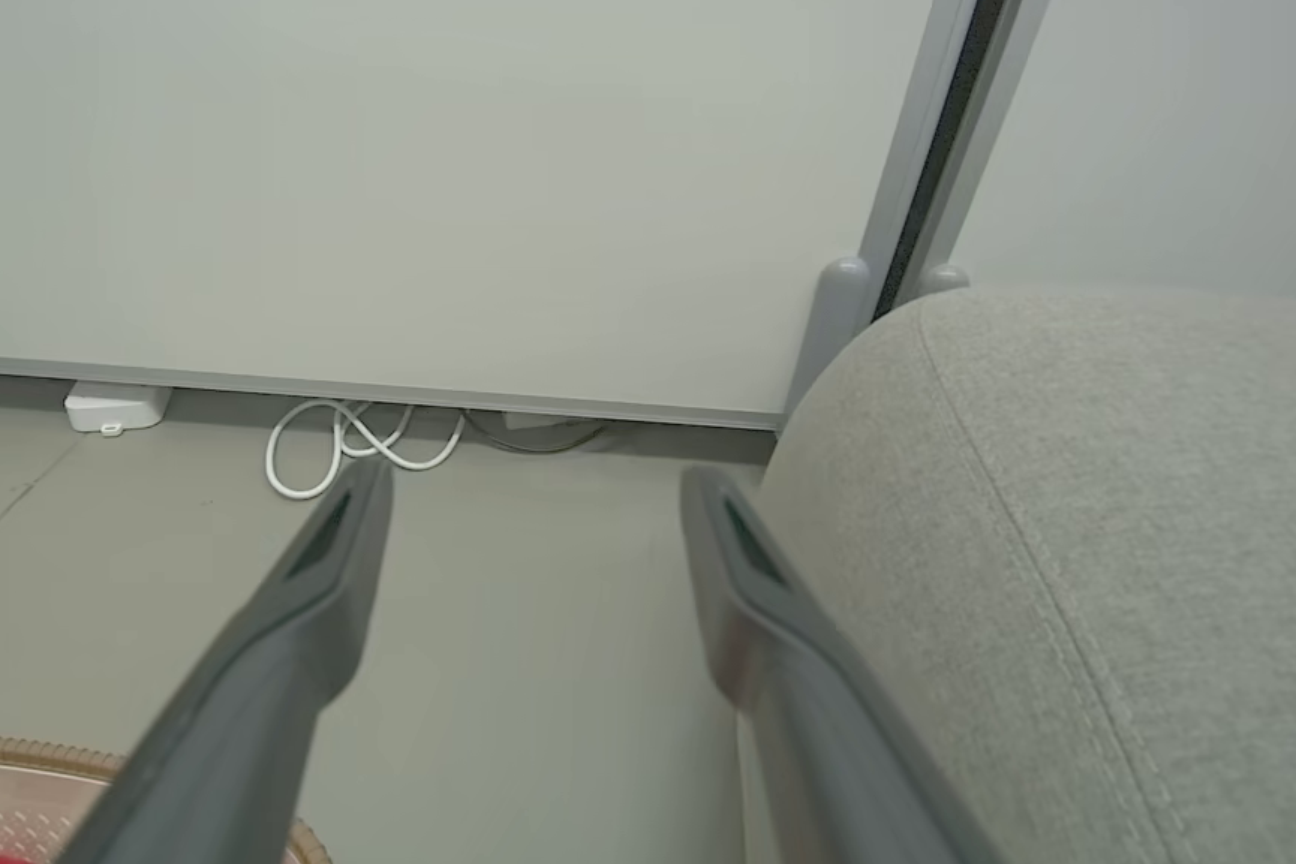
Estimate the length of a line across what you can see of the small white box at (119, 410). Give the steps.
Real span ≈ 9.9 cm
Endpoints: (64, 407), (163, 413)
Span in the image = √((163 - 64)² + (413 - 407)²) = 99 px
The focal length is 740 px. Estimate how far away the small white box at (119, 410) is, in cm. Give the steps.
Distance from the camera = focal length · real span / span in the image = 740 · 9.9 / 99 = 74.0 cm
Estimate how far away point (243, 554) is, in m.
0.65
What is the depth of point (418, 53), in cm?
53.7
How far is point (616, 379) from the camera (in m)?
0.70
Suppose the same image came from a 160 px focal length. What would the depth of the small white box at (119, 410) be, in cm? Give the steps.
Distance from the camera = focal length · real span / span in the image = 160 · 9.9 / 99 = 16.0 cm
